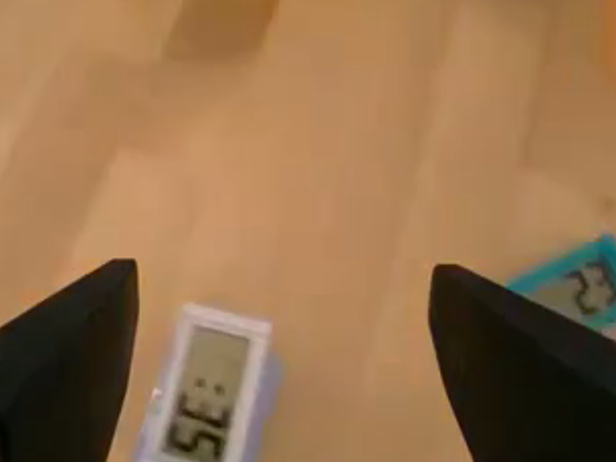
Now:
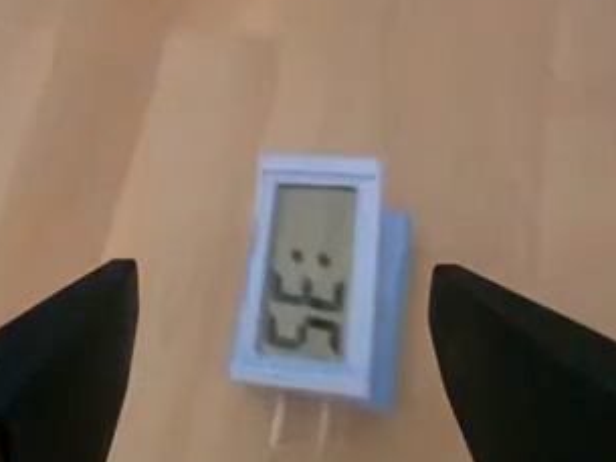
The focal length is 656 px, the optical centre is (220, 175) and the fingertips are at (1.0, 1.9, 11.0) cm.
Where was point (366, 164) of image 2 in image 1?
[260, 324]
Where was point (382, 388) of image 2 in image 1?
out of view
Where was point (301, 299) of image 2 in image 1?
[199, 416]
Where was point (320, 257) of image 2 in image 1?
[216, 386]
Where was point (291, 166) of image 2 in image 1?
[206, 314]
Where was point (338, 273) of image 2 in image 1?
[227, 400]
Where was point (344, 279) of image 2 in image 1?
[231, 406]
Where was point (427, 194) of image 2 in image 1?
[296, 352]
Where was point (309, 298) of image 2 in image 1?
[204, 416]
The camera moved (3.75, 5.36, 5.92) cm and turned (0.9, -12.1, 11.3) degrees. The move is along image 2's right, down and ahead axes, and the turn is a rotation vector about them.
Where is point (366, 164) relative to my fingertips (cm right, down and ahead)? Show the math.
Same point in image 1: (260, 324)
Lens distortion: small
Without the rotation = (260, 324) rotated by (-0.9, 12.1, -11.3) degrees = (434, 316)
Parallax in y = 316 − 164 = 152 px
Pixels from centre = 316 − 175 = 141 px
Depth = (focal length × move down − pixels from centre × move ahead) / parallax = (656 × 5.36 − 141 × 5.92) / 152 = (3516.16 − 834.72) / 152 = 2681.44 / 152 = 17.6 cm
Right of the camera = (x − centre x) × depth / focal length = (366 − 220) × 17.6 / 656 = 3.9 cm
Down from the camera = (y − centre y) × depth / focal length = (164 − 175) × 17.6 / 656 = -0.3 cm
Offset = (right, down, depth) − fingertips = (3.9, -0.3, 17.6) − (1.0, 1.9, 11.0) = (2.9, -2.2, 6.6) cm
Would the fingertips close on that exact spot? no
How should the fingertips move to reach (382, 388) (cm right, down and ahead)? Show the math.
Same point in image 1: out of view, so can't triangulate
Depth ≈ 16.3 cm
Right of the camera = (x − centre x) × depth / focal length = (382 − 220) × 16.3 / 656 = 4.0 cm
Down from the camera = (y − centre y) × depth / focal length = (388 − 175) × 16.3 / 656 = 5.3 cm
Offset = (right, down, depth) − fingertips = (4.0, 5.3, 16.3) − (1.0, 1.9, 11.0) = (3.0, 3.4, 5.3) cm
Would the fingertips close on that exact spot? no
